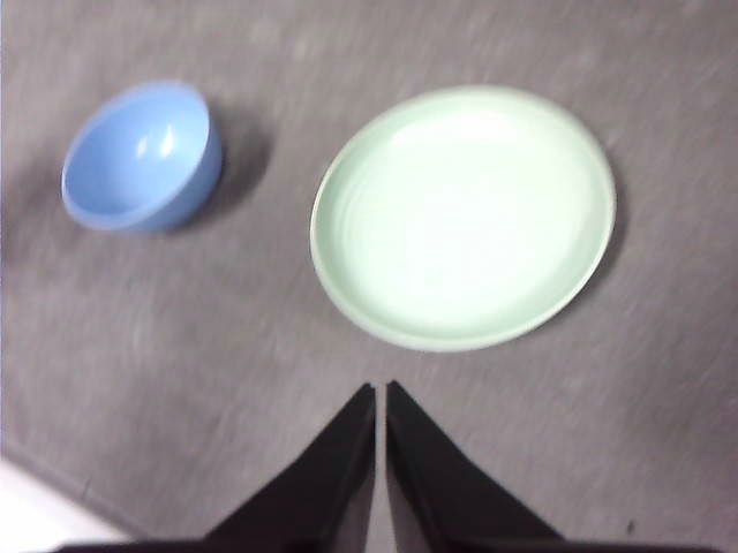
Before approaching the bowl at pixel (141, 158), how far must I move horizontally and vertically to be lined up?
[a] 21.1 centimetres left, then 0.1 centimetres up
[b] 21.1 centimetres right, then 0.1 centimetres up
Answer:
a
Looking at this frame, should the TCP go left to align with the plate at pixel (462, 216)?
[a] No
[b] Yes
Answer:
a
how far is the bowl at pixel (141, 158) in front of gripper along the direction its pointing
[a] 20.7 centimetres
[b] 11.6 centimetres
[c] 36.8 centimetres
Answer:
c
If the hand keeps moving straight where it points, how far until the fingertips are level with the plate at pixel (462, 216)?
[a] 44.4 centimetres
[b] 14.9 centimetres
[c] 25.7 centimetres
[d] 8.6 centimetres
Answer:
c
